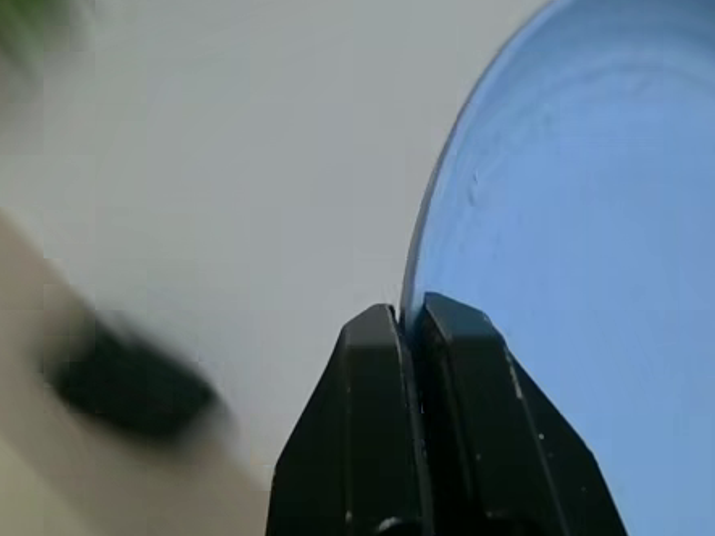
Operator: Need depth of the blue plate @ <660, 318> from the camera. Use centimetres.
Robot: 14.2
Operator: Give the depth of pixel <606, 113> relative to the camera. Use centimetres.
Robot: 14.5
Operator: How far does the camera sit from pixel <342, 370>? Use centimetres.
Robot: 7.6
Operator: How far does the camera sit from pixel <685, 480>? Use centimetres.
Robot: 13.5
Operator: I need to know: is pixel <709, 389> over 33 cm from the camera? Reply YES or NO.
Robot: NO
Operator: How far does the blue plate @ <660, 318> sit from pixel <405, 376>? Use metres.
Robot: 0.091
